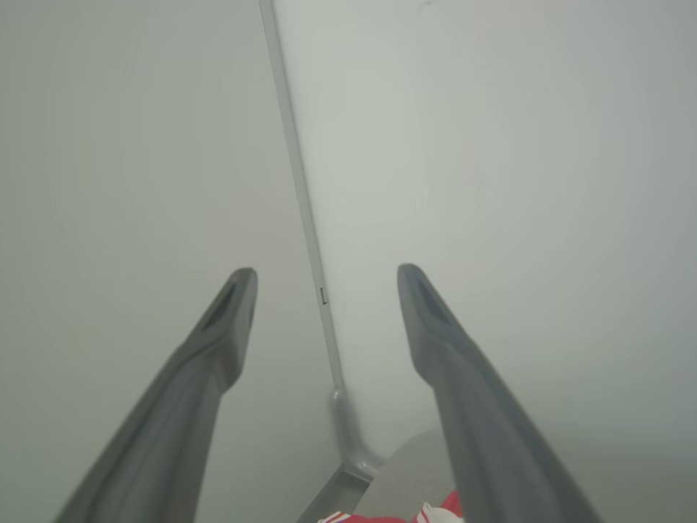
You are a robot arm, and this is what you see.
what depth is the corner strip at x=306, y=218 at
68.9 cm, roughly.
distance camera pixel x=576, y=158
Roughly 45.1 cm from the viewpoint.
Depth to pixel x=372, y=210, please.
63.0 cm or so.
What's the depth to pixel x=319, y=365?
About 72.8 cm.
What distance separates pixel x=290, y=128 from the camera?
65.3 cm, roughly.
